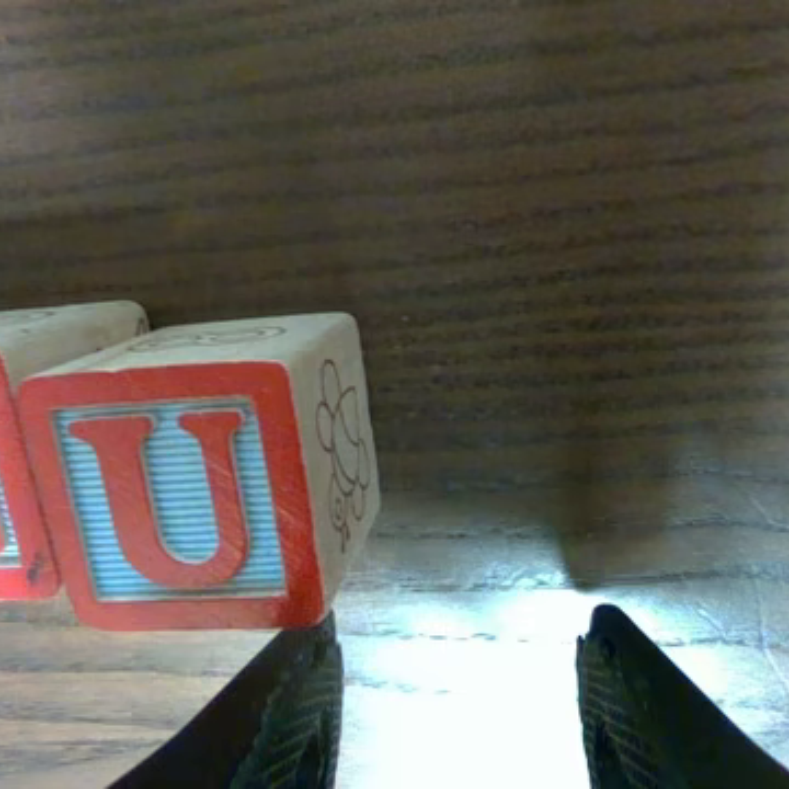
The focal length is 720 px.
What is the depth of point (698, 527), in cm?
10.2
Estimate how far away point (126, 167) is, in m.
0.096
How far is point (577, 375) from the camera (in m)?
0.098
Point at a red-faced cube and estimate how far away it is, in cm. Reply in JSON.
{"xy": [200, 439], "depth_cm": 7.3}
